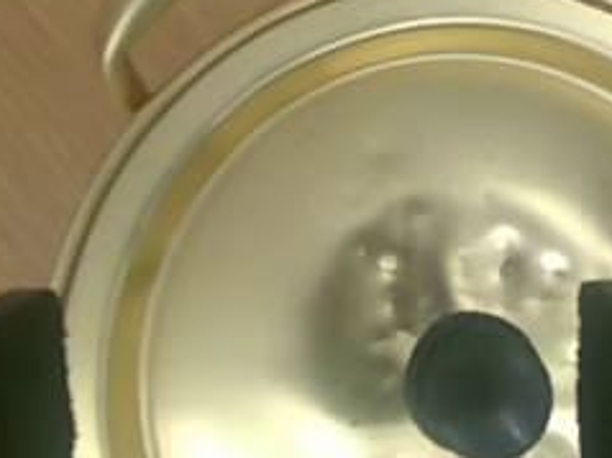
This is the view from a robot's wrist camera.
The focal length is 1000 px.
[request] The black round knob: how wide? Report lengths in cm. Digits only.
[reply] 2.7
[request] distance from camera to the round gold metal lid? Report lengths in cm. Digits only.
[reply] 20.7
